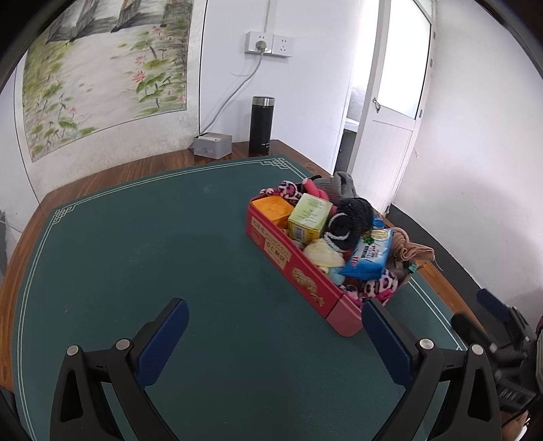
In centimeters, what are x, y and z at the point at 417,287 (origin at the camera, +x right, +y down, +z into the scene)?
(25.4, 8.6, 30.2)

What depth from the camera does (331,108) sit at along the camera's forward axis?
78.6 cm

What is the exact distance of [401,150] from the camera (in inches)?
45.94

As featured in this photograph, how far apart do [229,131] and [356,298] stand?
70.5 cm

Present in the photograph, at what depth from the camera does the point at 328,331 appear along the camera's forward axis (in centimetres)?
23.8

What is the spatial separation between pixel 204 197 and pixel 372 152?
0.938 m

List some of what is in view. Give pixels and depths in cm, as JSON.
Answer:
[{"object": "black sock", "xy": [350, 217], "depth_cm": 24.9}, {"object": "tan cloth", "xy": [407, 249], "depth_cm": 25.7}, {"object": "orange box", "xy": [273, 209], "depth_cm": 31.7}, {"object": "red tin box", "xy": [307, 282], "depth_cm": 25.6}, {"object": "blue tissue pack", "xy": [368, 256], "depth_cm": 21.9}, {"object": "black flask", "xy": [260, 126], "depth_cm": 57.8}]

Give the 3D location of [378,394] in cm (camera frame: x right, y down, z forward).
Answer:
(12.4, 18.5, 17.5)

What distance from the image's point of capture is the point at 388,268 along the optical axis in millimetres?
258

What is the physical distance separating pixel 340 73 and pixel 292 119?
33.3 centimetres

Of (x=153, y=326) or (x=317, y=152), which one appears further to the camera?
(x=317, y=152)

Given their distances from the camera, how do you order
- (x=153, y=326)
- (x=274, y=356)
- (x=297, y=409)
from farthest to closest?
(x=274, y=356) → (x=297, y=409) → (x=153, y=326)

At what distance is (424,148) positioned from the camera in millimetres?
1154

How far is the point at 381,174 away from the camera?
1.176 metres

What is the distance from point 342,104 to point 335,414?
106.5 cm

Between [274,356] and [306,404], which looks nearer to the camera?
[306,404]

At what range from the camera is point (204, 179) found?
47.6 cm

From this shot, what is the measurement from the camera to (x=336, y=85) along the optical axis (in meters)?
0.709
